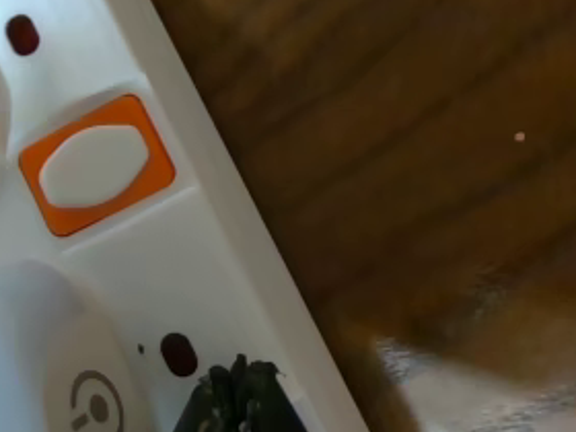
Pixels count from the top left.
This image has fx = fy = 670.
**What's the camera depth reading for the surface at (309, 93) (mm)? Roughly is fine.**
114 millimetres.

**Need to know the nearer one: the surface at (309, 219) or the surface at (276, 377).**
The surface at (276, 377).

**Tell me the distance from the viewpoint to the surface at (258, 79). (in mm) Roughly is fine.**
116 millimetres.

**How much distance separates the camera from the surface at (38, 229) (mm)? Roughly is fine.**
101 millimetres.

